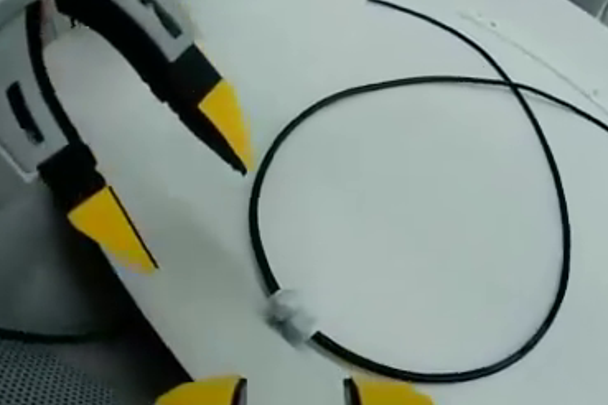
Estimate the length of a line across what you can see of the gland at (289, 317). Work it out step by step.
True span ≈ 3.3 cm
Opposite edges: (274, 294), (306, 342)
Span in the image = √((306 − 274)² + (342 − 294)²) = 58 px
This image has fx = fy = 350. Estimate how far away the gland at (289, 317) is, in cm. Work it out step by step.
Depth = focal length × true span ÷ span in the image = 350 × 3.3 ÷ 58 = 19.9 cm
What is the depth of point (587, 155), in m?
0.287
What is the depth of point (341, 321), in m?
0.209
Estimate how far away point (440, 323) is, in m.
0.207
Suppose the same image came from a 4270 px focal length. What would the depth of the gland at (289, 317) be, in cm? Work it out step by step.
Depth = focal length × true span ÷ span in the image = 4270 × 3.3 ÷ 58 = 242.9 cm
